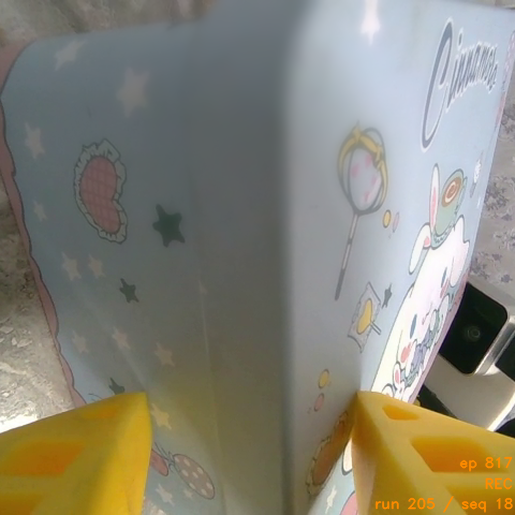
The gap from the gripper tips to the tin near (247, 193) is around 5.9 cm.
